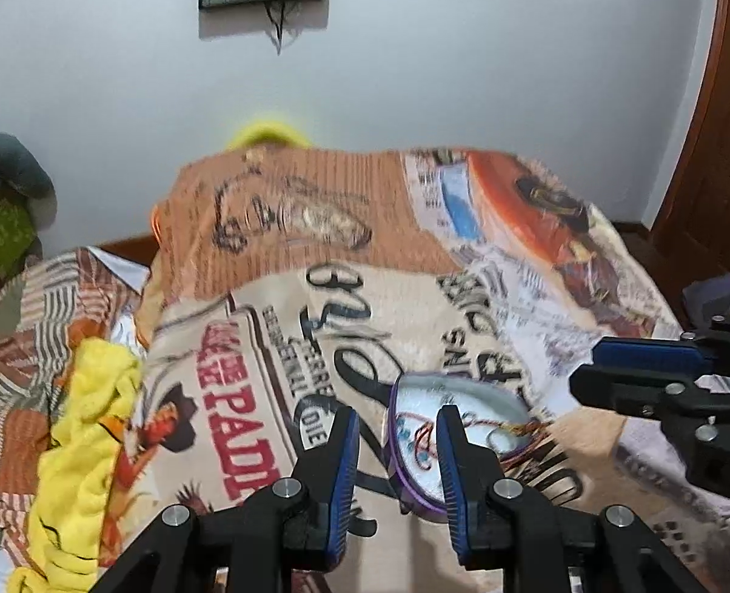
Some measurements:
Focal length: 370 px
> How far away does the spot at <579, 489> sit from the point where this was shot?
Approximately 182 millimeters.
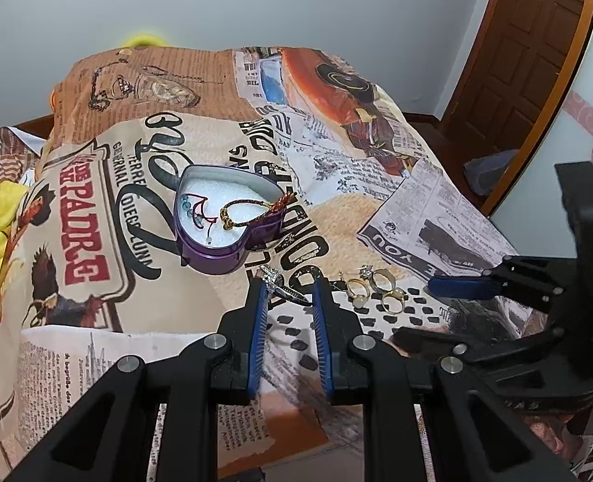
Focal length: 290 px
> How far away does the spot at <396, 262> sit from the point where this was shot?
Approximately 236 millimeters.
